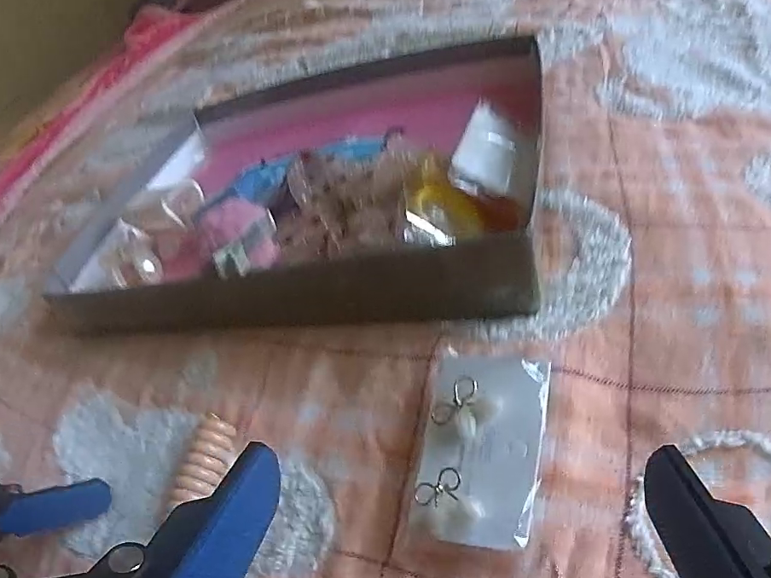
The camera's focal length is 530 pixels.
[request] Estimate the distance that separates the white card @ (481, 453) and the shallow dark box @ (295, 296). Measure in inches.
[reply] 4.2 in
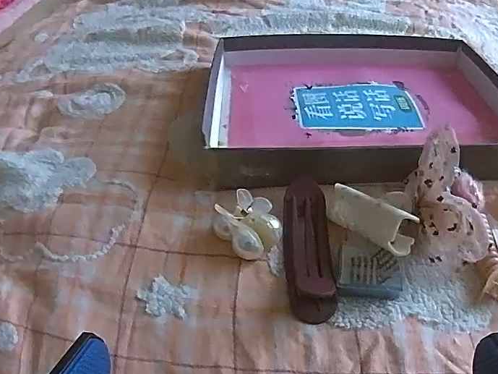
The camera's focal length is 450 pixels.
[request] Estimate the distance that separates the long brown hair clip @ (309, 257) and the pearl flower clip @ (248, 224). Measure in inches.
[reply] 1.9 in
